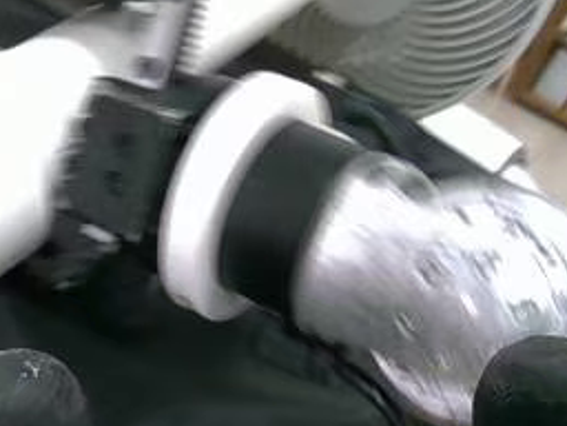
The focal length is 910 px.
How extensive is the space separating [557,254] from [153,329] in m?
0.113

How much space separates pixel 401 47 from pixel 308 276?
44.5 cm

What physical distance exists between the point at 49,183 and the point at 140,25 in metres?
0.058

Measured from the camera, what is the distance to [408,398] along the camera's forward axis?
23.4 cm

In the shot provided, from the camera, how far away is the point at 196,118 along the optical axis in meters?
0.235

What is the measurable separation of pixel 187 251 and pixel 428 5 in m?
0.444

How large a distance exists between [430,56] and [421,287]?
45.8 cm

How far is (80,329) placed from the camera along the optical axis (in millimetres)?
245

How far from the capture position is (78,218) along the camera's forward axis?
0.785ft

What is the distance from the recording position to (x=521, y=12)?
2.113 ft

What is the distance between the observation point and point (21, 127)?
0.744 ft

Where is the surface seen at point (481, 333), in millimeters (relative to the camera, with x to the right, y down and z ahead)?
(46, 28, 211)

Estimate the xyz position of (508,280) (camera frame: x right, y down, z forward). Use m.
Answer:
(0.051, 0.016, 0.211)

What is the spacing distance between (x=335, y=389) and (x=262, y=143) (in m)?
0.089

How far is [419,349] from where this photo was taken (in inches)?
8.65

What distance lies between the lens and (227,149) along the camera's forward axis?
229mm

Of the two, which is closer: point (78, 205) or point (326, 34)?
point (78, 205)

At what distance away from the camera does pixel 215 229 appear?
0.755 ft

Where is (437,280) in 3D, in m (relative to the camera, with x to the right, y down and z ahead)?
(0.036, 0.016, 0.215)
